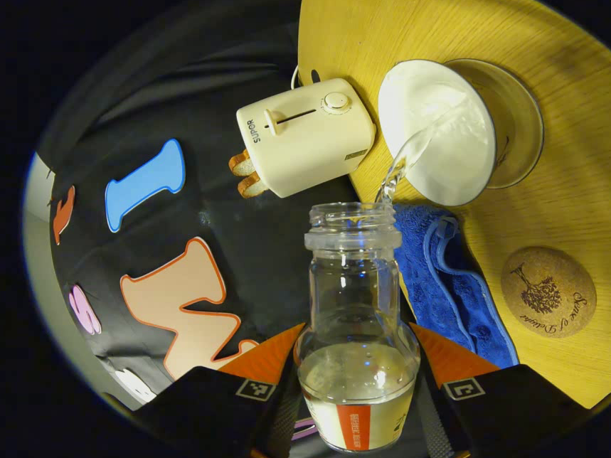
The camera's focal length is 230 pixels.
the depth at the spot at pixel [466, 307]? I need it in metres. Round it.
It's 0.23 metres away.

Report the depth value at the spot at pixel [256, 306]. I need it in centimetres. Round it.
Somewhere near 44 centimetres.

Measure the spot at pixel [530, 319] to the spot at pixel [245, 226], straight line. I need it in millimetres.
486 millimetres

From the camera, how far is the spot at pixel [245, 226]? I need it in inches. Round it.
18 inches, roughly.

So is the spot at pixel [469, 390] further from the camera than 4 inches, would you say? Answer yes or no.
no

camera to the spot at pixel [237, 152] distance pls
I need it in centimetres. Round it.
About 47 centimetres from the camera.

